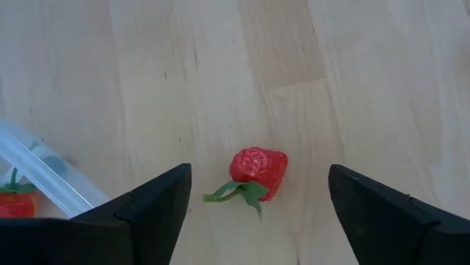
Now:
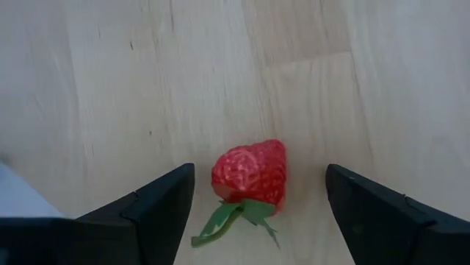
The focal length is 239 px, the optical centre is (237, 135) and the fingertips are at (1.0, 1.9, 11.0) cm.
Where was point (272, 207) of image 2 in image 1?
[267, 190]
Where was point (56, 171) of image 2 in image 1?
[109, 169]
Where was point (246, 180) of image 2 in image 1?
[256, 170]
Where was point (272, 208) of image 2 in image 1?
[267, 190]
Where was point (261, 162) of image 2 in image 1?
[269, 161]
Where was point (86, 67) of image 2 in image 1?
[131, 91]
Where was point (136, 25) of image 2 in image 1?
[169, 60]
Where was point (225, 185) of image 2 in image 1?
[240, 169]
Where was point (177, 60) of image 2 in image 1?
[199, 86]
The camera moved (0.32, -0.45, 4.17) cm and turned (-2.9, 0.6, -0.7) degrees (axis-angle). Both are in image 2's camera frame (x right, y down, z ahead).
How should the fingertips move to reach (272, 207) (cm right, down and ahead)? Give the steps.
In image 1: (267, 190)
Lens distortion: small
With the camera's turn undone = (267, 190) rotated by (2.9, -0.6, 0.7) degrees = (264, 178)
Shift in y = 178 - 207 = -29 px
Pixels from centre = 178 - 135 = 43 px
Depth = (focal length × move down - pixels from centre × move ahead) / shift = (239 × (-0.45) - 43 × 4.17) / (-29) = (-107.55 - 179.31) / (-29) = -286.86 / (-29) = 9.9 cm
Right of the camera = (x - centre x) × depth / focal length = (272 - 237) × 9.9 / 239 = 1.4 cm
Down from the camera = (y - centre y) × depth / focal length = (207 - 135) × 9.9 / 239 = 3.0 cm
From the fingertips = (right, down, depth) - fingertips = (1.4, 3.0, 9.9) - (1.0, 1.9, 11.0) = (0.4, 1.1, -1.1) cm
Is that point where the fingertips would close? yes
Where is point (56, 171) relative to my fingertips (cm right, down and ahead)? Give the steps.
In image 1: (109, 169)
Lens distortion: small
With the camera's turn undone = (109, 169) rotated by (2.9, -0.6, 0.7) degrees = (106, 155)
Shift in x = 106 - 56 = 50 px
Pixels from centre = 106 - 237 = -131 px
Depth = (focal length × move right - pixels from centre × move ahead) / shift = (239 × 0.32 - (-131) × 4.17) / 50 = (76.48 - (-546.27)) / 50 = 622.75 / 50 = 12.5 cm
Right of the camera = (x - centre x) × depth / focal length = (56 - 237) × 12.5 / 239 = -9.5 cm
Down from the camera = (y - centre y) × depth / focal length = (171 - 135) × 12.5 / 239 = 1.9 cm
From the fingertips = (right, down, depth) - fingertips = (-9.5, 1.9, 12.5) - (1.0, 1.9, 11.0) = (-10.5, 0.0, 1.5) cm
Is that point where the fingertips would close? no
